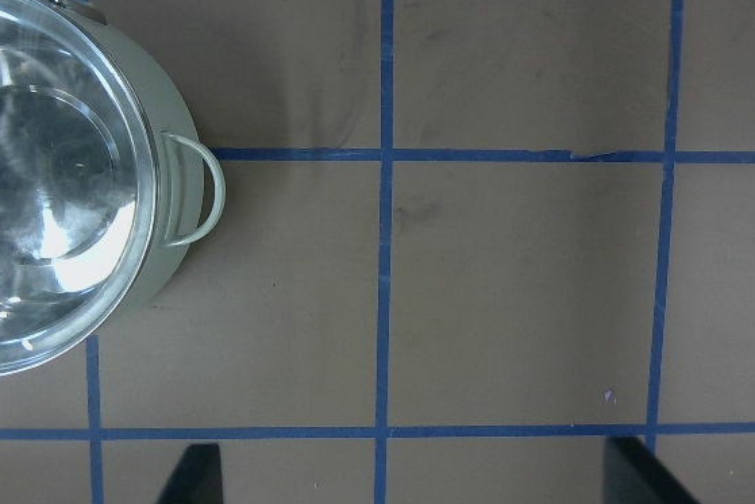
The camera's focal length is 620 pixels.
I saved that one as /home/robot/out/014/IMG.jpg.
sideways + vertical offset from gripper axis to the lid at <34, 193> Left: 220 mm, up: 54 mm.
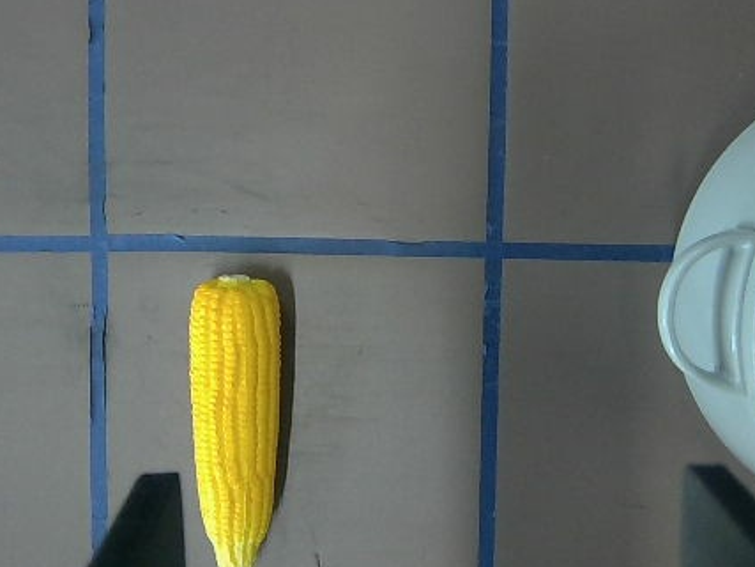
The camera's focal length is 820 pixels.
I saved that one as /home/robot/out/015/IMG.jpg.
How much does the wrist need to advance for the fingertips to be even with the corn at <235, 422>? 288 mm.
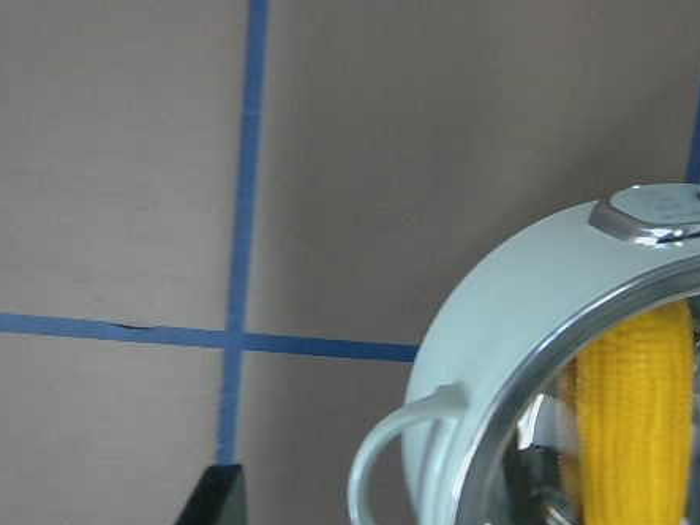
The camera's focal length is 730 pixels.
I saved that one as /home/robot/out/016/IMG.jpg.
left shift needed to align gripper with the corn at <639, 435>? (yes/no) No.
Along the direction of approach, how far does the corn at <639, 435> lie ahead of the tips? 152 mm.
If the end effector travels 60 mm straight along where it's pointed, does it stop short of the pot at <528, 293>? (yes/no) Yes.
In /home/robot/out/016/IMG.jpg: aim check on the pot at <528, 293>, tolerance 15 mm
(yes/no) No.
